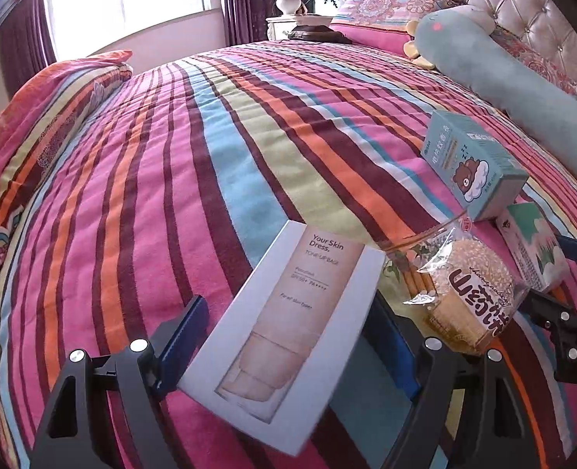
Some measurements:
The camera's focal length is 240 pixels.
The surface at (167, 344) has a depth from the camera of 71 mm.
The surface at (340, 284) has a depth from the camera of 84 mm.
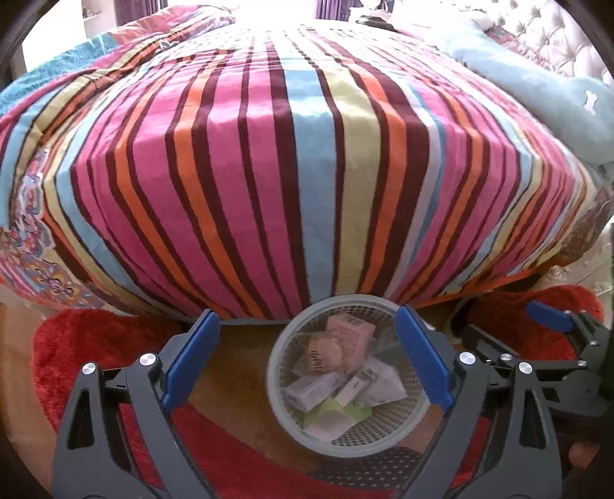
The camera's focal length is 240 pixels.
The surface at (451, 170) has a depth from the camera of 186 mm.
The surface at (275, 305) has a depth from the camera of 334 mm.
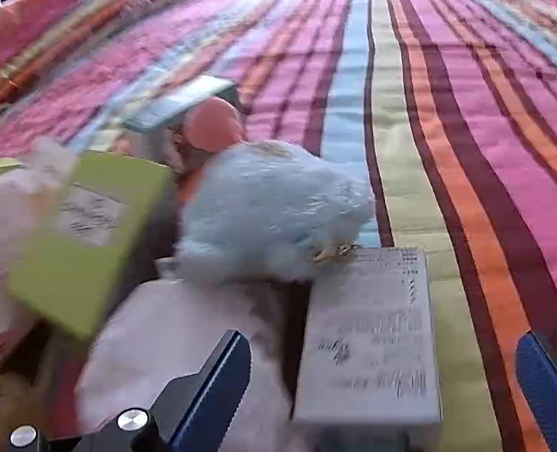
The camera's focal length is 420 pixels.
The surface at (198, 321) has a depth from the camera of 155 mm.
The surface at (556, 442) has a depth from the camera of 67 mm.
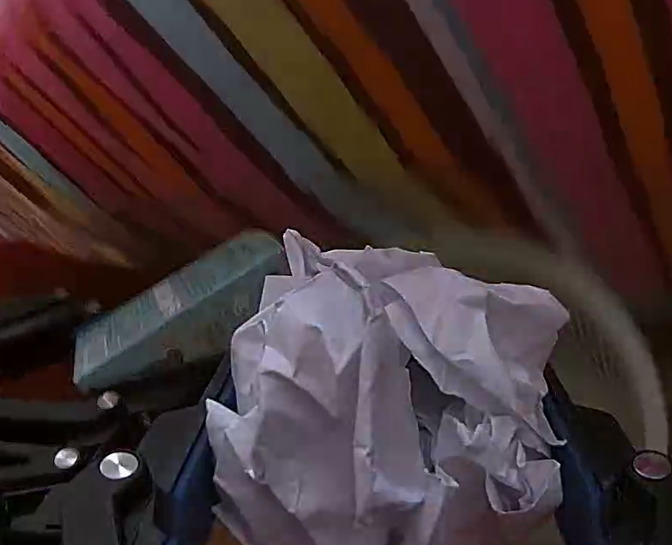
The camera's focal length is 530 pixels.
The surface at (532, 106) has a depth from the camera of 177 mm.
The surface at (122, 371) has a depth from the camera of 148 mm.
